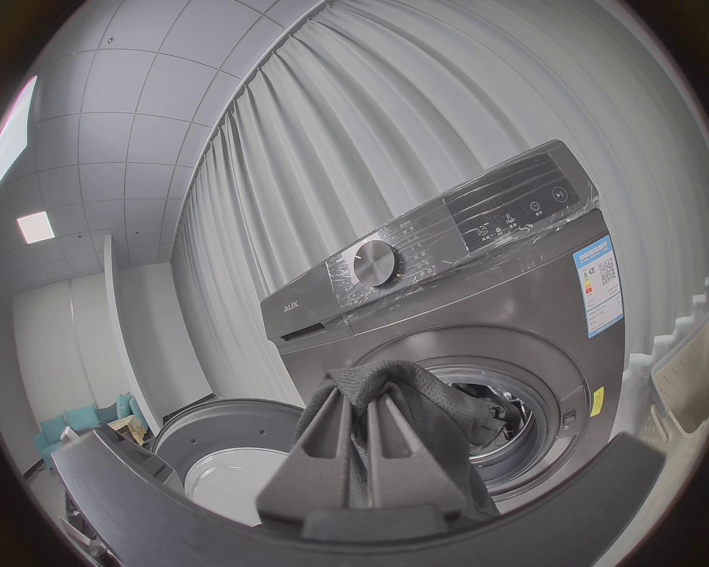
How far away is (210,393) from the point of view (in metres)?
2.774

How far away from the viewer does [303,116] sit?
88.2 centimetres

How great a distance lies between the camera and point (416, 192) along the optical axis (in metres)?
0.667

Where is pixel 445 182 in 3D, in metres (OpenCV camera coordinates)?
(0.335, -0.376, 0.628)

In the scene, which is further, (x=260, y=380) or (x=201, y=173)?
(x=201, y=173)

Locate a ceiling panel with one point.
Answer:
(36,227)

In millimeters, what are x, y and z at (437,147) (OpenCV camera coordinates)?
(302, -500, 588)

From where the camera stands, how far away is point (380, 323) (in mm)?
267

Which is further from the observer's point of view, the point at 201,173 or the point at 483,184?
the point at 201,173

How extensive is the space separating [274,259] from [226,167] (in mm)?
1144

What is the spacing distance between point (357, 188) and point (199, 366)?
4143 mm

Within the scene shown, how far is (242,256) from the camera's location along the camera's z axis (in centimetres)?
130.4

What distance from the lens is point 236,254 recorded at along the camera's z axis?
135.5cm

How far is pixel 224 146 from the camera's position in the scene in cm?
141.1

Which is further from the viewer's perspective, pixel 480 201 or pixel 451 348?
pixel 451 348

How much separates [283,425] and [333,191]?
96.1 centimetres

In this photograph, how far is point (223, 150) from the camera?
1404 mm

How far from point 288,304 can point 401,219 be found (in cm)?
25.1
